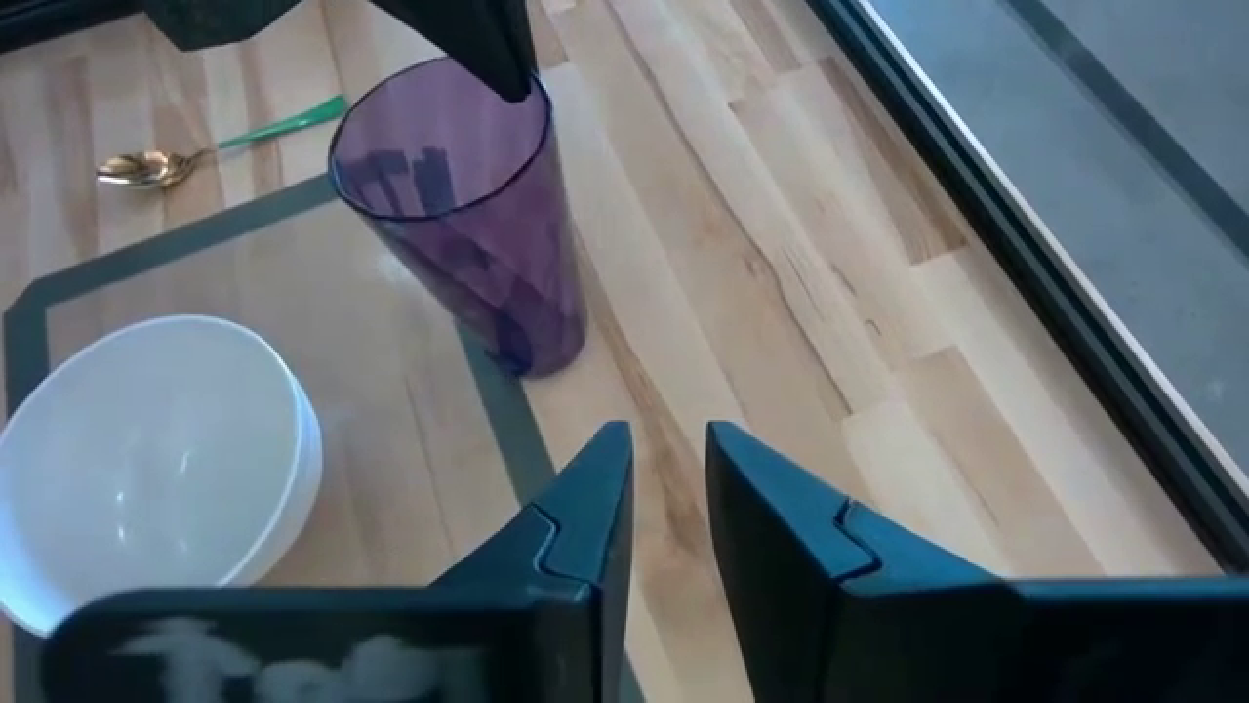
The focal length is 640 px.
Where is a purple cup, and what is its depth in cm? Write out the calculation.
Pixel: (443, 153)
Edge pixels: (418, 276), (556, 143)
Apparent span = sqrt((556 - 418)**2 + (276 - 143)**2) = 192 px
True span ~ 7.6 cm
Distance = focal length * true span / apparent span = 640 * 7.6 / 192 = 25.3 cm
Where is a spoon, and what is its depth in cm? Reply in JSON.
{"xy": [145, 168], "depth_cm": 44.3}
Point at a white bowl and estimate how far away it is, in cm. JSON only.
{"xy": [162, 438], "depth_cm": 33.9}
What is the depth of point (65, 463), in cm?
31.1
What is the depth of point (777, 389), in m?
0.36
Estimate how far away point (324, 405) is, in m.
0.37
